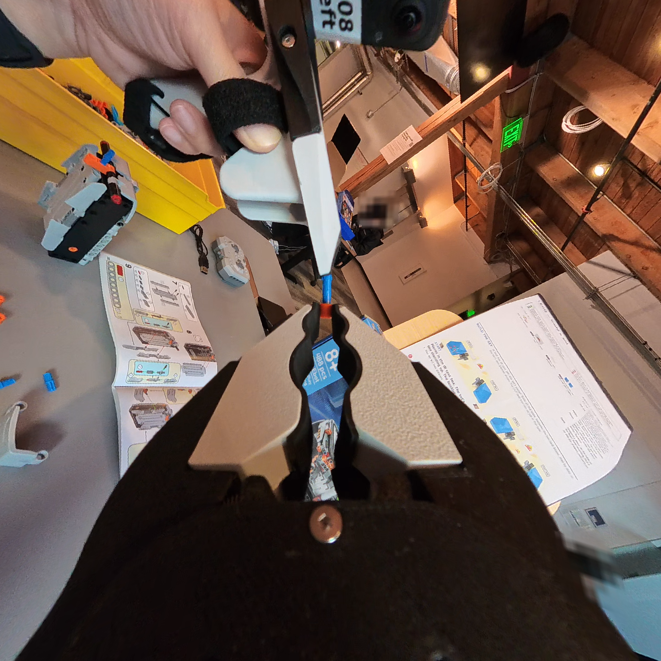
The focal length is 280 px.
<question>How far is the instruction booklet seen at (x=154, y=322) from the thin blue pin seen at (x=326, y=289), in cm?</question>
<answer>29.5 cm</answer>
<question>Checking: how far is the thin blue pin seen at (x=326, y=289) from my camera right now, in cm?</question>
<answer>15.2 cm</answer>
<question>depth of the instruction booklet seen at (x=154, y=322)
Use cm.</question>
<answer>34.9 cm</answer>
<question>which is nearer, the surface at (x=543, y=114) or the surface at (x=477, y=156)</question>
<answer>The surface at (x=543, y=114)</answer>
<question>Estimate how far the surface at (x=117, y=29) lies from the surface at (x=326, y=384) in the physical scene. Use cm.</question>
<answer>35.1 cm</answer>
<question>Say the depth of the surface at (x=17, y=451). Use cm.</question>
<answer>18.7 cm</answer>
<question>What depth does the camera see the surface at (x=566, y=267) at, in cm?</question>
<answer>370.6 cm</answer>
